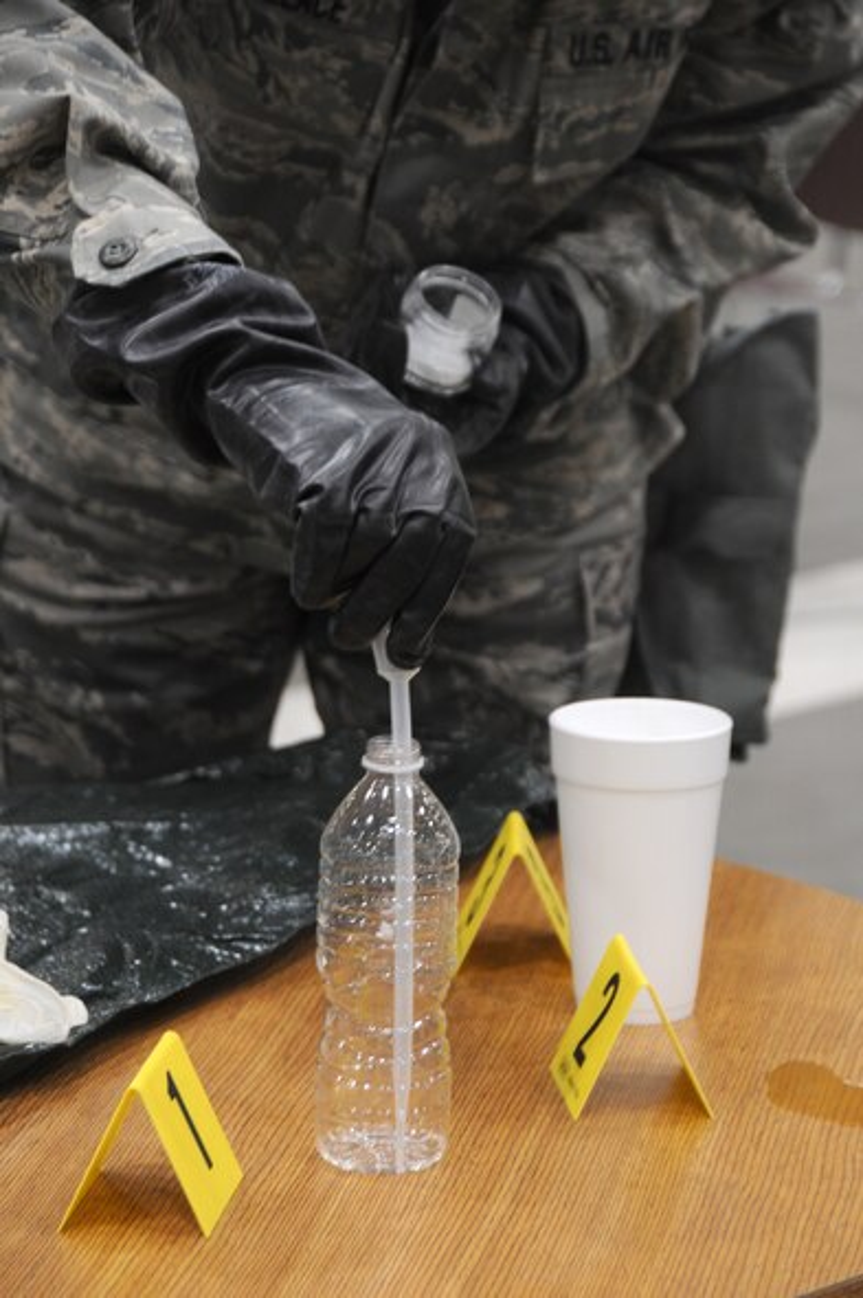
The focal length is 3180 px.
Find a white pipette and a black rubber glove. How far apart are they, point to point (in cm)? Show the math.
White pipette: pixel (402, 886), depth: about 146.8 cm
Black rubber glove: pixel (288, 438), depth: about 151.7 cm
Offset across the image: about 21.7 cm
Depth offset = 151.7 - 146.8 = 4.9 cm
Straight-line distance = sqrt(offset across the image^2 + depth offset^2) = sqrt(21.7^2 + 4.9^2) = 22.2 cm
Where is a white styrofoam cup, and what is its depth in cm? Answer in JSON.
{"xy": [640, 835], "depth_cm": 158.8}
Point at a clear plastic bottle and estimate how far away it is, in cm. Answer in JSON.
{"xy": [370, 965], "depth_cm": 156.9}
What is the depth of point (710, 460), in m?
2.344
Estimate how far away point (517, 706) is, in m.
2.183
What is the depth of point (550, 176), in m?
2.035
